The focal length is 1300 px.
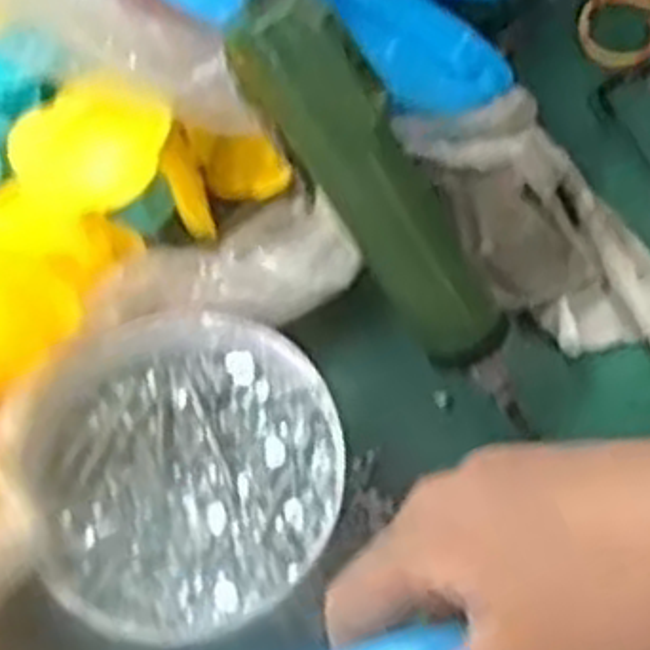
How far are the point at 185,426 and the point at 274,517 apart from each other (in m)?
0.060

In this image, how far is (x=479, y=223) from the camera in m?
0.632

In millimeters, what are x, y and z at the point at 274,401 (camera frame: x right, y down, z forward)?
(-23, 36, 615)

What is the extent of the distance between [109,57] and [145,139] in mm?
52

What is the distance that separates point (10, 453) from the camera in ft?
1.848

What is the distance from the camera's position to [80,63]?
59.5cm

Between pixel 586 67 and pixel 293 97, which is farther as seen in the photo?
pixel 586 67

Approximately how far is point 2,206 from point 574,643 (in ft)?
1.354

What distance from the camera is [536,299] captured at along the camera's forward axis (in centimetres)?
63.6

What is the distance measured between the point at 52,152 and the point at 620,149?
29.6 cm

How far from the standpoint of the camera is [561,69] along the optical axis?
70.1 cm

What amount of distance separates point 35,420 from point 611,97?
0.338m

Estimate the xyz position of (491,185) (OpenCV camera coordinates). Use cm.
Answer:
(8.1, -6.8, 62.7)

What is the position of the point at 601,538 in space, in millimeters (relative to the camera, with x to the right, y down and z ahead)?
(60, 46, 279)

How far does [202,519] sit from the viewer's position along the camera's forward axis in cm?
60.3

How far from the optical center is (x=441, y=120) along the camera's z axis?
60.4 cm

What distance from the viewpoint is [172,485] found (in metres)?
0.608

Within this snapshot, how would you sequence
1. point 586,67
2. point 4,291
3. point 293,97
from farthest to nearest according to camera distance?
point 586,67 → point 4,291 → point 293,97

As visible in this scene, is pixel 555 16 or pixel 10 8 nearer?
pixel 10 8

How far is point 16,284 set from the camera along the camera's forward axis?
0.574 m

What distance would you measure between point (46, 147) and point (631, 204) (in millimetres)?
306

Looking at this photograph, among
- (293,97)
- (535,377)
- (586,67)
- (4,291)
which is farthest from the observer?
(586,67)

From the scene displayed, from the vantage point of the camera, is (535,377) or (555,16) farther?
(555,16)
